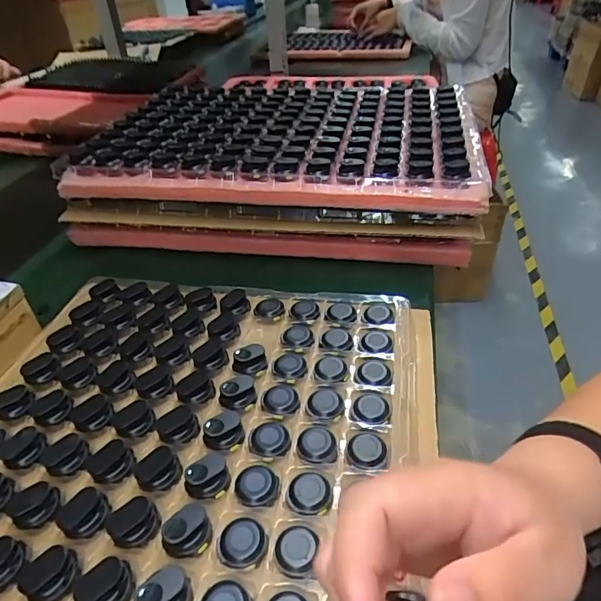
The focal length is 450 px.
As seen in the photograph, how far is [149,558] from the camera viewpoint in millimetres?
278

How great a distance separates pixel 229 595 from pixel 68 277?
19.60 inches

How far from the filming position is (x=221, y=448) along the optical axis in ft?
1.109

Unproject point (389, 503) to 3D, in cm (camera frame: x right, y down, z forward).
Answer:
(3.1, 7.0, 15.7)

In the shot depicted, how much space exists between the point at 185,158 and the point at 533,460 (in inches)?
18.43

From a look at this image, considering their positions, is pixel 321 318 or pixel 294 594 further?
pixel 321 318

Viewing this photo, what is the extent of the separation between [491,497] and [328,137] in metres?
0.485

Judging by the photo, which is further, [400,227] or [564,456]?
[400,227]

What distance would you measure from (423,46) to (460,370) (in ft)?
3.195

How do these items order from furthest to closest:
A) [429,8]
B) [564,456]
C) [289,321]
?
[429,8], [289,321], [564,456]

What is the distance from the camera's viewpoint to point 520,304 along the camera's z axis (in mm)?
1578

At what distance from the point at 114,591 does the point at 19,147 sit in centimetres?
87.0

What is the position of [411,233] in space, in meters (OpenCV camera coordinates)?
(0.122, -0.074, 0.497)

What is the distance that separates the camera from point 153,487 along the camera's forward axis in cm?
31.5

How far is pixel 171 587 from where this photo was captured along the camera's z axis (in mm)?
259

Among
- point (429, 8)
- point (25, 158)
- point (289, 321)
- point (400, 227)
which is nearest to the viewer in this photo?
point (289, 321)

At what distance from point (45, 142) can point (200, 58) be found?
2.988 ft

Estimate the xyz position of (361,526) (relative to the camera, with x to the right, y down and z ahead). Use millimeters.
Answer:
(20, 76, 152)

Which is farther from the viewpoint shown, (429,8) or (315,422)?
(429,8)

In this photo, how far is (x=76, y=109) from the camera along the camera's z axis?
1.003m

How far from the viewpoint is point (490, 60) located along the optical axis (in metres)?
1.333

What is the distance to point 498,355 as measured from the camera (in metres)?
1.414

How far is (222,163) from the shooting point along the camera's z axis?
520 millimetres
